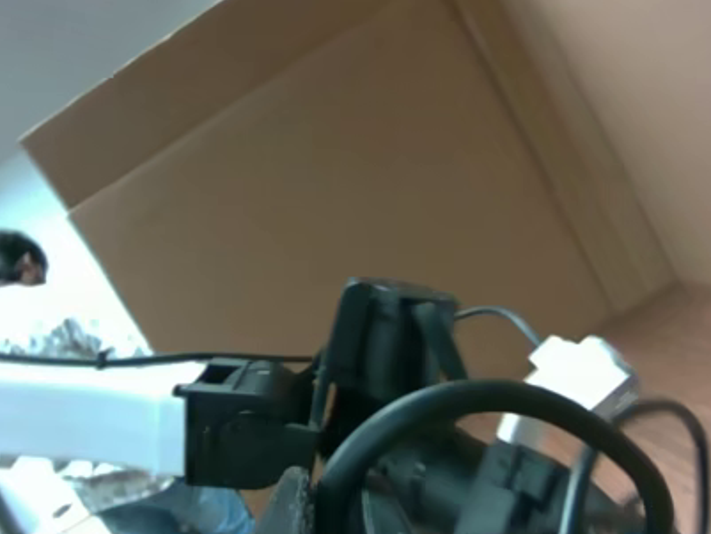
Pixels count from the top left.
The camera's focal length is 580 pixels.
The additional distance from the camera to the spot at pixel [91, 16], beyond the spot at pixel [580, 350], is 211.5 cm.
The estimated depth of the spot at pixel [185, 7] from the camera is 240.1 cm.
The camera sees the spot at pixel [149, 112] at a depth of 93.3 cm.
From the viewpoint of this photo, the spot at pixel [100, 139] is 94.1 cm away.
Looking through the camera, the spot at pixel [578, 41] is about 81.8 cm away.
